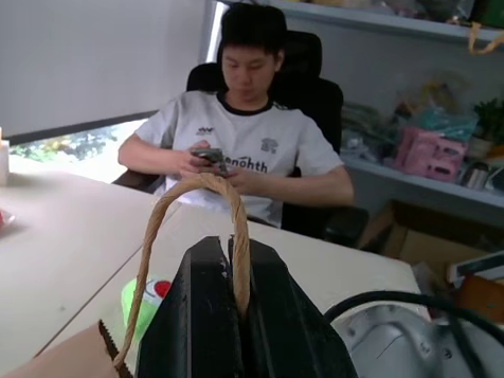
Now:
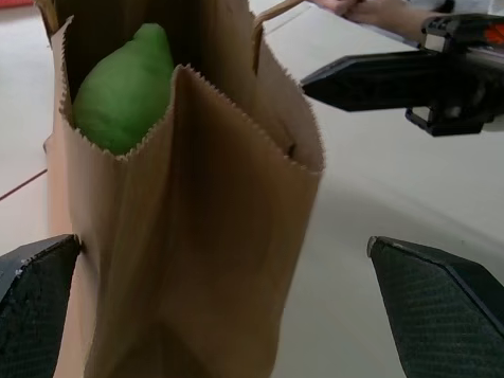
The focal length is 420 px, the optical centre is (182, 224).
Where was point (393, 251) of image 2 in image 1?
on the gripper
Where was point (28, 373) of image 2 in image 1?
on the gripper
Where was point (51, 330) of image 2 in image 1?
on the gripper
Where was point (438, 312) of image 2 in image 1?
on the gripper
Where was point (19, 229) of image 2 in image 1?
out of view
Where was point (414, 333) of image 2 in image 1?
on the gripper
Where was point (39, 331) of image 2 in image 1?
on the gripper
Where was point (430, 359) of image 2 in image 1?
on the gripper
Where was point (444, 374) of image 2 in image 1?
on the gripper
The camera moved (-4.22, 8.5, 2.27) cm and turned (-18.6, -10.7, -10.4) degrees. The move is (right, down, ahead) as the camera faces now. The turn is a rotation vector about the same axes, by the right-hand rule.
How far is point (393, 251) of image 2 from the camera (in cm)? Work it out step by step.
Match in image 1: it moves with the camera, so can't triangulate
Depth by eye ≈ 9.1 cm
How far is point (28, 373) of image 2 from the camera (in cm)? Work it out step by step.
Match in image 1: it moves with the camera, so can't triangulate
Depth by eye ≈ 6.9 cm
